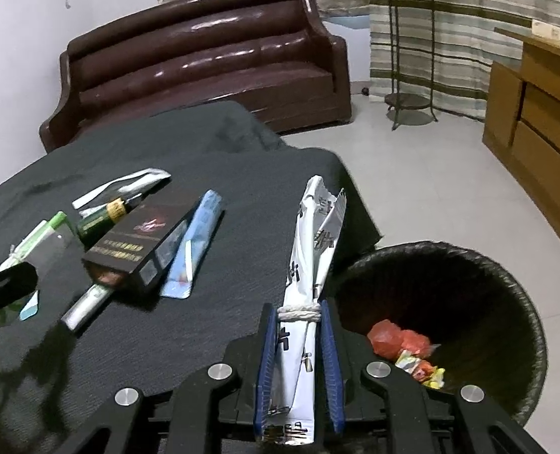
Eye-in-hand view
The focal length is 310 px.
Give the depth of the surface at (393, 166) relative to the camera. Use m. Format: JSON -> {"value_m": 1.31}
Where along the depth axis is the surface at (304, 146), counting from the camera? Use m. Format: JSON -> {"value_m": 1.57}
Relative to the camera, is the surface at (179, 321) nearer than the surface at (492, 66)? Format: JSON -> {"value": true}
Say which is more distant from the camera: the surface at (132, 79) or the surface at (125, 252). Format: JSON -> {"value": "surface at (132, 79)"}
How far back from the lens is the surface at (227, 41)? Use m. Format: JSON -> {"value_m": 1.77}
